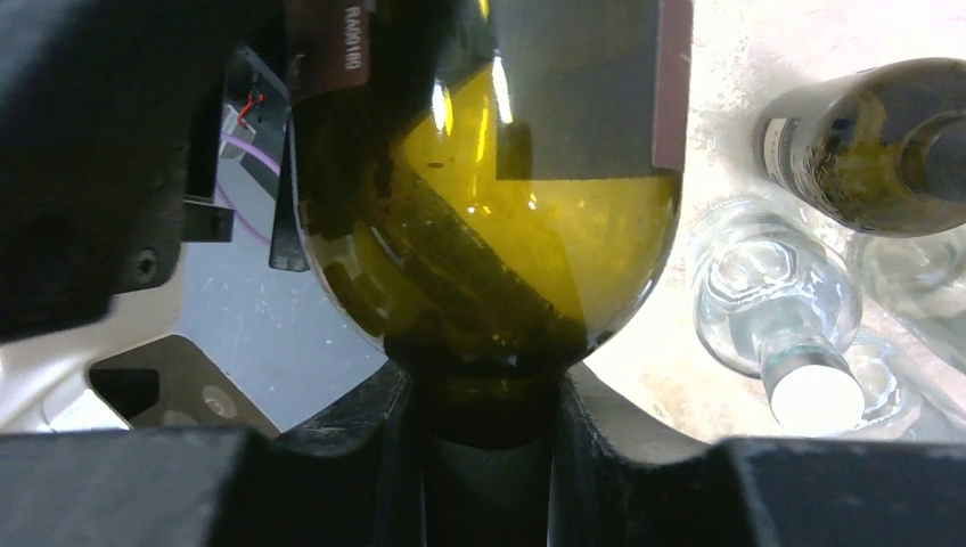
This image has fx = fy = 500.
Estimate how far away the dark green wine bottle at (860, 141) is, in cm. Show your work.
Real size ≈ 6.7 cm
Opposite edges: (860, 73), (860, 230)
Size in pixels = 230 − 73 = 157 px
Distance from the camera = focal length × real size / size in pixels = 500 × 6.7 / 157 = 21.3 cm
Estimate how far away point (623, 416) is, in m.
0.08
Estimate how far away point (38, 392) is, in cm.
8.1
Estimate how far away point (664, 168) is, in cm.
8.7
